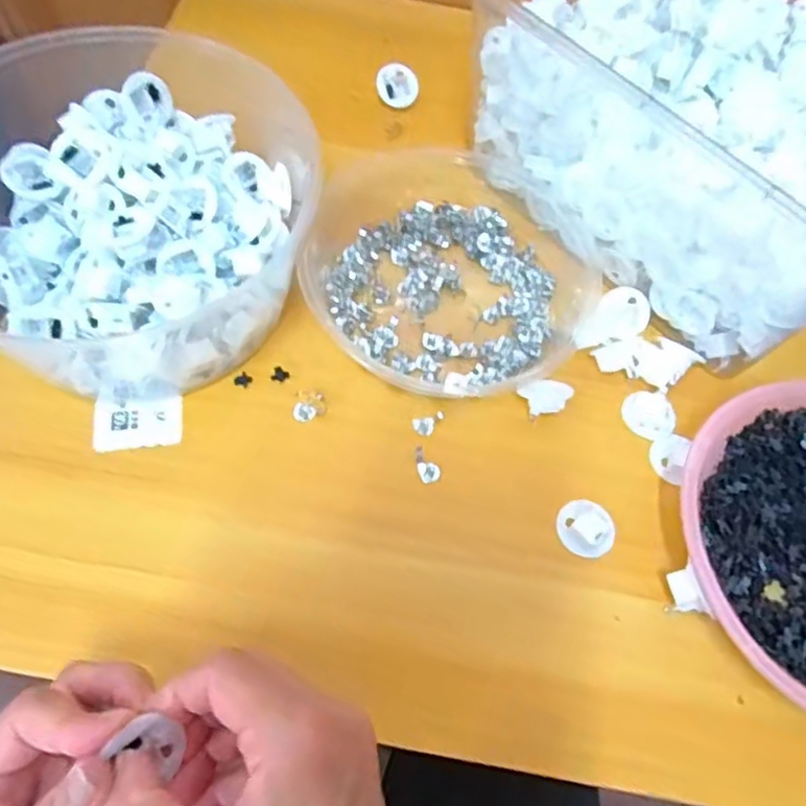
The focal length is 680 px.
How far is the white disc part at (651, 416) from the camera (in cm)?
42.6
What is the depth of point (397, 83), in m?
0.538
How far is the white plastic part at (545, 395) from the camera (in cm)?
42.0
